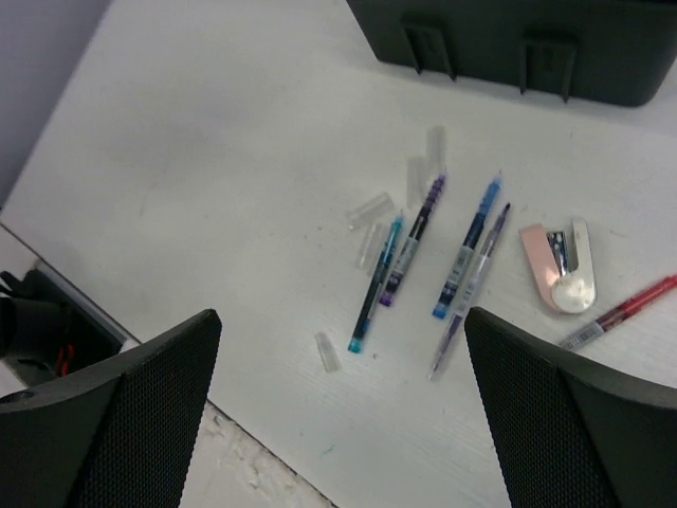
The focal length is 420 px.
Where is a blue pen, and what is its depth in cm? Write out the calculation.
Location: (388, 249)
Opposite edges: (353, 351), (401, 213)
Apparent size = √((401 − 353)² + (351 − 213)²) = 146 px
Real size ≈ 11.9 cm
Depth = focal length × real size / apparent size = 420 × 11.9 / 146 = 34.2 cm
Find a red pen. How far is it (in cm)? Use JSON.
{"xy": [621, 312], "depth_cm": 26.4}
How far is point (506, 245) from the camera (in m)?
0.31
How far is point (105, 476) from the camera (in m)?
0.08
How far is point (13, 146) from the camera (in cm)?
60.0
